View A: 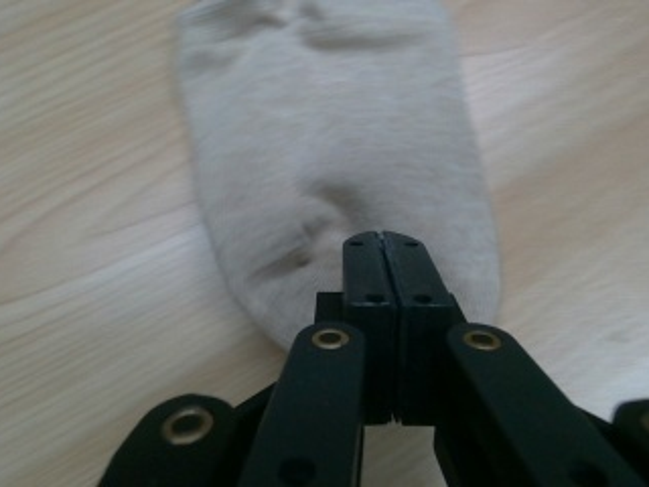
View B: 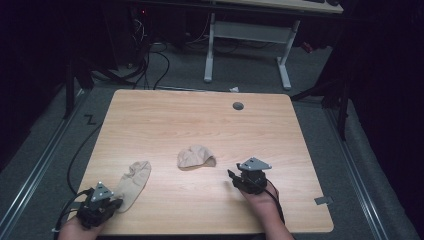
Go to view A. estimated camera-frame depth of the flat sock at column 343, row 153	117 millimeters.
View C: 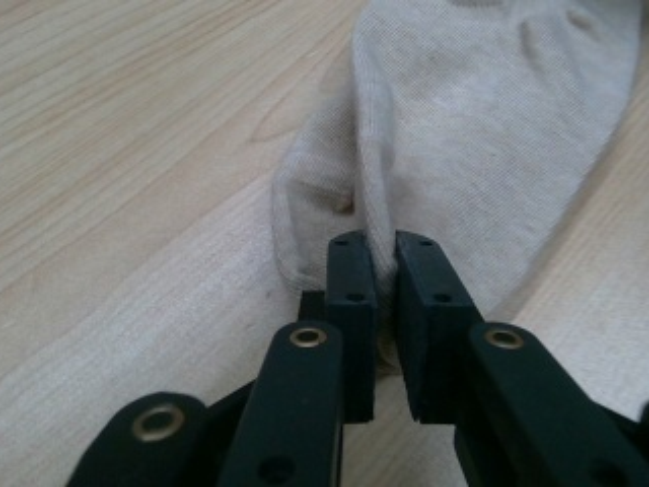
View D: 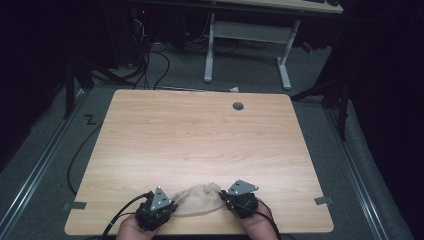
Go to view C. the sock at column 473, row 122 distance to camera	138 millimeters.
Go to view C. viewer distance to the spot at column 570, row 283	125 millimeters.
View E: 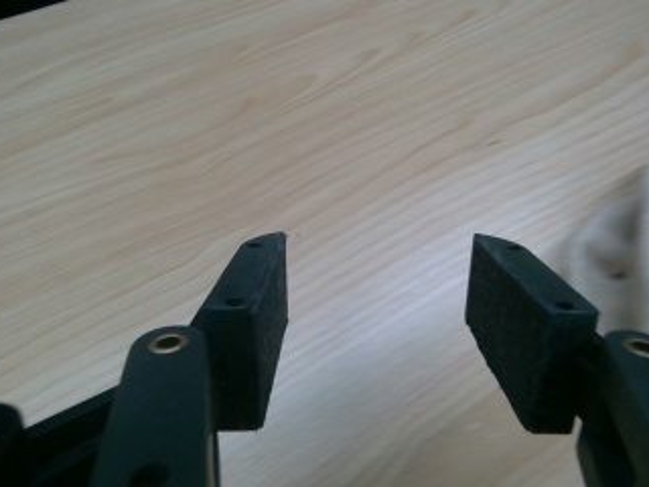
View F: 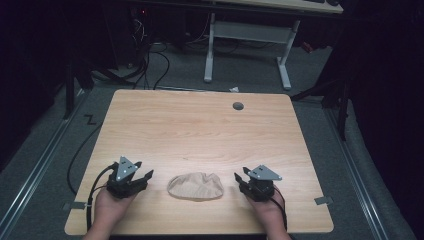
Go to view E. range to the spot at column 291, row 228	208 millimeters.
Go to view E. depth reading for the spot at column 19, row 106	293 millimeters.
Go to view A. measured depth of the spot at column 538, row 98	136 millimeters.
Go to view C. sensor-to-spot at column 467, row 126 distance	137 millimeters.
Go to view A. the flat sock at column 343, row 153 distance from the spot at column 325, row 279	36 millimeters.
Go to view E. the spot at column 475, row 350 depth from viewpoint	164 millimeters.
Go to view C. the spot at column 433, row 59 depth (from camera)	151 millimeters.
